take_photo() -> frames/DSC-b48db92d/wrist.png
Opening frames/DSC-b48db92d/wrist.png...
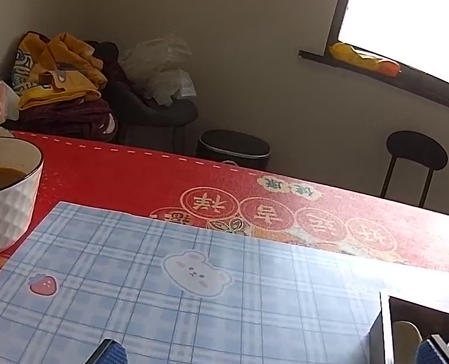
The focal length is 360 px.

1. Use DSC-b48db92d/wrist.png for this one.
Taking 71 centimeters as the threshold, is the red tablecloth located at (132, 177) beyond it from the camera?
no
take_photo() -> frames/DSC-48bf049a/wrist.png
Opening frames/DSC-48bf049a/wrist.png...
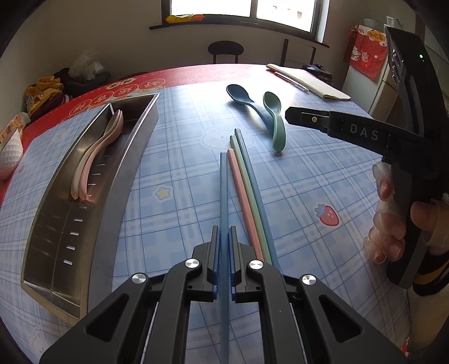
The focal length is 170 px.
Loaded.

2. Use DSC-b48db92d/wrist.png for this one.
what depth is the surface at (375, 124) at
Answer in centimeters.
122.9 centimeters
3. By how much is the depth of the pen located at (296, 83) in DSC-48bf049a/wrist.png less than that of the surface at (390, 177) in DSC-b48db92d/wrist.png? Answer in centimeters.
82.9 centimeters
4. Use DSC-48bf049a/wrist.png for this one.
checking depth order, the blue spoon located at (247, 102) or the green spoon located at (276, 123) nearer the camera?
the green spoon
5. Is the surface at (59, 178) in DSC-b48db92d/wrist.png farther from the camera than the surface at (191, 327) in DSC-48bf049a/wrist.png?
yes
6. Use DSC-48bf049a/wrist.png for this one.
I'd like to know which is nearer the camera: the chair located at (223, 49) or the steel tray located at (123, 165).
the steel tray
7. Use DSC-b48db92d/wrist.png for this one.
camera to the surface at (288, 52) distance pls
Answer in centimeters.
116.9 centimeters
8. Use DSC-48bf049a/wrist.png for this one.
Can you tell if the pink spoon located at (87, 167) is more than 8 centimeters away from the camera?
yes
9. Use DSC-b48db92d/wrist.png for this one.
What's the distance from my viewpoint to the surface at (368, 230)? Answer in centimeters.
45.7 centimeters
